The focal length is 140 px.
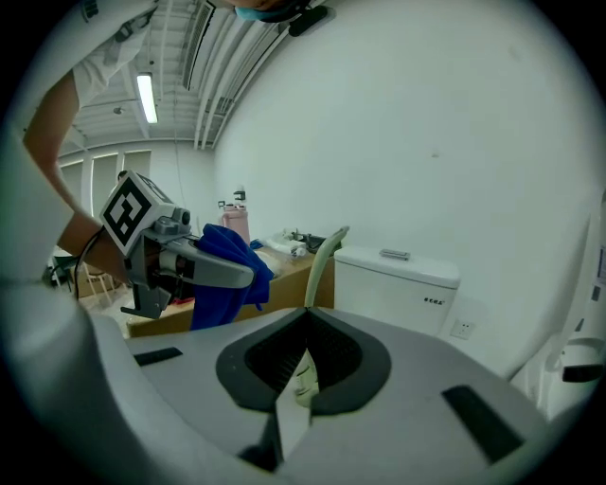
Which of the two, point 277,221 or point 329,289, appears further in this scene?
point 277,221

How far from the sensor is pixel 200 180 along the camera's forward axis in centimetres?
277.2

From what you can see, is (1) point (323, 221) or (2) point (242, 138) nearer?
(1) point (323, 221)

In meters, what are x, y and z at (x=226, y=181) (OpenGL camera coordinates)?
(-1.299, 0.951, -2.101)

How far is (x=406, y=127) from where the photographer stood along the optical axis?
0.378 metres

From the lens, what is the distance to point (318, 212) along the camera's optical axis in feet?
2.550

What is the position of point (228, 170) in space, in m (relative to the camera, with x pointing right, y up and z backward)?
(-1.203, 1.081, -1.963)

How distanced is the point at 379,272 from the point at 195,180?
3.905 meters

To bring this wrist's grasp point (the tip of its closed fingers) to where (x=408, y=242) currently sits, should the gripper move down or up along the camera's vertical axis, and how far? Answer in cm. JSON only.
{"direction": "up", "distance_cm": 4.1}

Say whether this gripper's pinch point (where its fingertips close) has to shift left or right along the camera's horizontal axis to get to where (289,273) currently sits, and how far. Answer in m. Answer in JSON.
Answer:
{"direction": "left", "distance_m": 0.048}

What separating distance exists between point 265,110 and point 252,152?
431 millimetres

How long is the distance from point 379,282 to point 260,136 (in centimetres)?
146.3

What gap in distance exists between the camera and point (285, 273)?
0.490m

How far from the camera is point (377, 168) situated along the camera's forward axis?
502mm

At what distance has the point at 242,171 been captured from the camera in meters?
1.527

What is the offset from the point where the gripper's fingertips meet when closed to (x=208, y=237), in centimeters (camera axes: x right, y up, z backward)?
(-11.3, 5.5, -5.1)

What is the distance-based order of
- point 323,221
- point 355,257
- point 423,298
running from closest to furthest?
point 423,298
point 355,257
point 323,221

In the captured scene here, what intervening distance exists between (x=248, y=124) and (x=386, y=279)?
6.293 ft

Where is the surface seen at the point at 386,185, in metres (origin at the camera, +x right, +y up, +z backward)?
(0.316, 0.207, -0.489)

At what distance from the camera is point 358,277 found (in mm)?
405

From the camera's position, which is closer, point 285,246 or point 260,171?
point 285,246

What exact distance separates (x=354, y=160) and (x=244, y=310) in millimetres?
724

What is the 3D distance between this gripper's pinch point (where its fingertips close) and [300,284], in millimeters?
438

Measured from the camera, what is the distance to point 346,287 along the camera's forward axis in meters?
0.446

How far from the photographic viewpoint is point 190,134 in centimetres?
233.9

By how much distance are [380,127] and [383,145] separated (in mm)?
83

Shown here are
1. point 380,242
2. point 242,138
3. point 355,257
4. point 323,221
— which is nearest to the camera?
point 355,257
